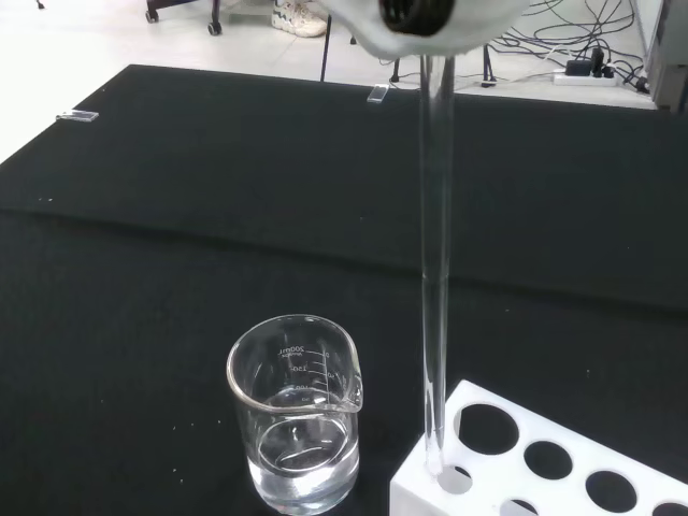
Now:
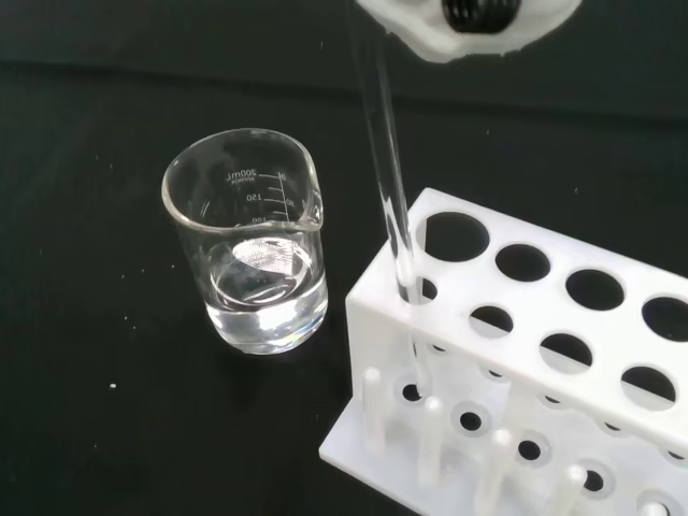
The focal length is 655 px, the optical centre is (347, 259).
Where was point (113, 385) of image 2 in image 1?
out of view
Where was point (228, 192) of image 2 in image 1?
[278, 363]
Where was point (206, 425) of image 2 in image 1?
out of view
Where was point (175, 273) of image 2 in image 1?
[221, 428]
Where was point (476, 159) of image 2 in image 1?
[504, 334]
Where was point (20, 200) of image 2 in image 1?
[88, 347]
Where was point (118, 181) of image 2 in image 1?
[177, 334]
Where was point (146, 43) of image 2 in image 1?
[212, 206]
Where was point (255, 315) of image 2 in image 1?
[294, 481]
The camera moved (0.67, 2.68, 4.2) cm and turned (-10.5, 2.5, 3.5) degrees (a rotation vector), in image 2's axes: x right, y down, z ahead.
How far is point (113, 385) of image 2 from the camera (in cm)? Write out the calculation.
Match in image 1: out of view, so can't triangulate
Depth by eye: about 34.1 cm
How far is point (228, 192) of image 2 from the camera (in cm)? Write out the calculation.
Match in image 1: (278, 363)
Lens distortion: small
Without the rotation = (278, 363) rotated by (10.5, -2.5, -3.5) degrees = (253, 247)
Shift in y = 247 - 192 = 55 px
Pixels from centre = 247 - 259 = -12 px
Depth = (focal length * move down - pixels from centre * move ahead) / shift = (655 * 2.68 - (-12) * 4.2) / 55 = (1755.4 - (-50.4)) / 55 = 1805.8 / 55 = 32.8 cm
